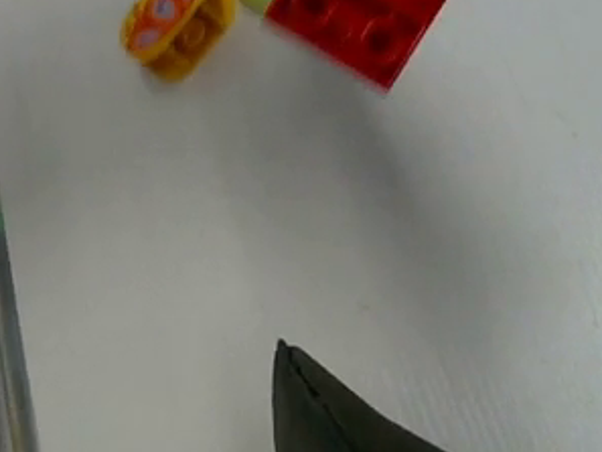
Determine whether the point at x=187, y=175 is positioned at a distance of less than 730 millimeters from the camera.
yep
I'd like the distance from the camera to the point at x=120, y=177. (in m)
about 0.454 meters
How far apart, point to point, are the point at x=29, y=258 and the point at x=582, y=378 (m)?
about 0.311 meters
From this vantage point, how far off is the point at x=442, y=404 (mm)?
about 348 millimeters
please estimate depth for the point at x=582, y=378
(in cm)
about 33.1 centimeters
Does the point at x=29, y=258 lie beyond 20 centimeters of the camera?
yep
